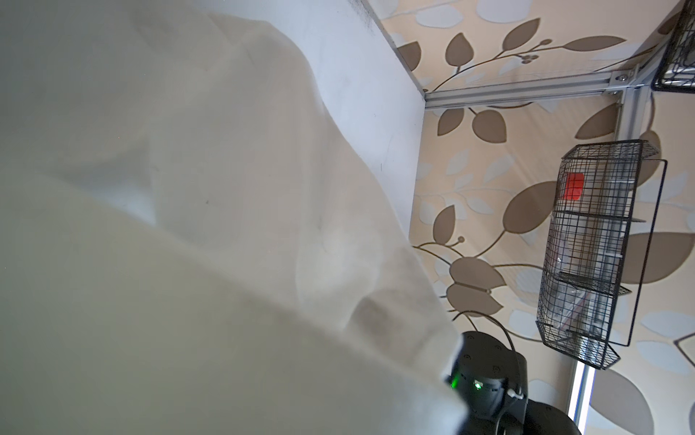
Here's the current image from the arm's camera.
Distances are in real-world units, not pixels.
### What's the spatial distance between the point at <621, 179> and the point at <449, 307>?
It's about 45.0 cm.

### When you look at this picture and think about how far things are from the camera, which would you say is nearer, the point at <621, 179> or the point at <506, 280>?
The point at <621, 179>, I think.

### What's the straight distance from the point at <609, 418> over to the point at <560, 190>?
They're about 47.1 cm apart.

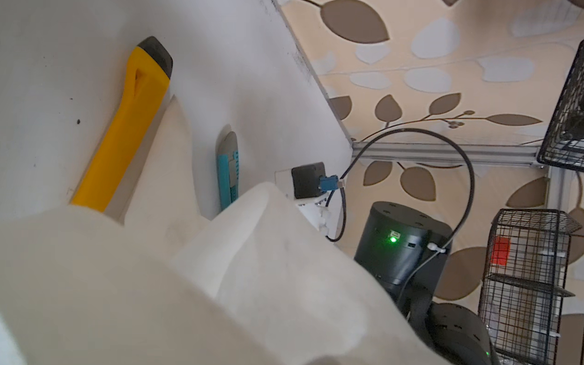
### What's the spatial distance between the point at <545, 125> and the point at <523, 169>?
It's about 12.7 cm.

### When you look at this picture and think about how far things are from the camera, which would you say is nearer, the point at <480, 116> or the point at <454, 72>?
The point at <454, 72>, I think.

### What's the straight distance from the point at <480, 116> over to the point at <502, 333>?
They're about 39.8 cm apart.

